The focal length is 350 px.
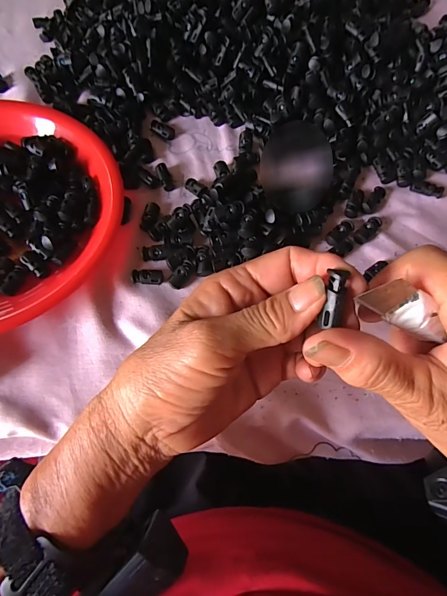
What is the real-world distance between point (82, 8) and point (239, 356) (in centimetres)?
49.4

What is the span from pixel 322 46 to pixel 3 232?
354mm

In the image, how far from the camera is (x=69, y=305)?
29.7 cm

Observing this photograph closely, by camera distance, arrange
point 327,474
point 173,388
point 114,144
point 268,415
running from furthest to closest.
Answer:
1. point 114,144
2. point 327,474
3. point 268,415
4. point 173,388

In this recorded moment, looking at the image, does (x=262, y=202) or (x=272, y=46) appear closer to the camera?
(x=262, y=202)

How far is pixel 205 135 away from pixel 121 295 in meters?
0.198

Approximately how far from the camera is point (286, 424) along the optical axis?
0.872ft

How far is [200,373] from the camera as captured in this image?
0.508 feet

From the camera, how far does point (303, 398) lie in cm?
27.4

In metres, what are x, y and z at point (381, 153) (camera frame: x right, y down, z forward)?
(0.154, -0.142, 0.358)

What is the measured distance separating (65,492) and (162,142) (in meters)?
0.328

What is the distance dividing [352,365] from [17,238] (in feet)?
0.965

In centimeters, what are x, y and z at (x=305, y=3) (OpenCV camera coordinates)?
(8.3, -30.4, 37.0)

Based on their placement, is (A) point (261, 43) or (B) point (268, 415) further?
(A) point (261, 43)

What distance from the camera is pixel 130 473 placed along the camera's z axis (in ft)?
0.589

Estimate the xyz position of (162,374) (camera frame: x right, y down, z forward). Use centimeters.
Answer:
(-2.8, 3.5, 15.8)

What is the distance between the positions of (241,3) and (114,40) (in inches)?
5.44

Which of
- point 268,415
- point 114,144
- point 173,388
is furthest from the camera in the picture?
point 114,144

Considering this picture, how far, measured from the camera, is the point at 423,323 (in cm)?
16.7

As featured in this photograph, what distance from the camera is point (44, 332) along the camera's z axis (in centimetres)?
28.9

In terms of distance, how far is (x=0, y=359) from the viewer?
0.279m

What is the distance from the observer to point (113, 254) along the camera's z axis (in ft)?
1.030

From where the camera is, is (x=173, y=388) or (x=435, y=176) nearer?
(x=173, y=388)
